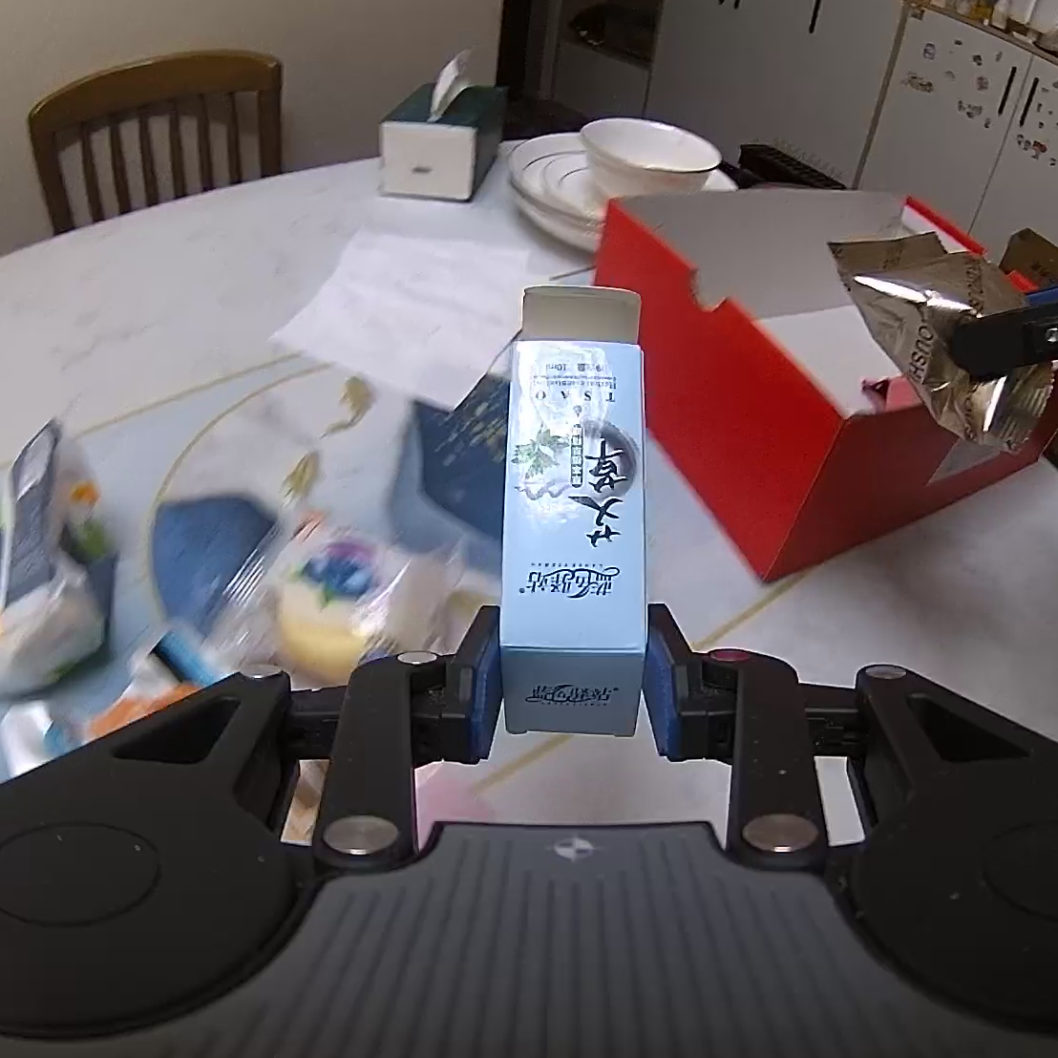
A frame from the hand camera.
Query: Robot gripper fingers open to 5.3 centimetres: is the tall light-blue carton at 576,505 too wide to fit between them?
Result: no
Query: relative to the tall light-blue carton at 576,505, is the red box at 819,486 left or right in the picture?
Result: right
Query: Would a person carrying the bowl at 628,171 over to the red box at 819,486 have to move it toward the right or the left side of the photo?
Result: right
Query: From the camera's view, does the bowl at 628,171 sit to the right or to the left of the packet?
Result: left
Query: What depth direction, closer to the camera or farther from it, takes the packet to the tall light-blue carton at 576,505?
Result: closer
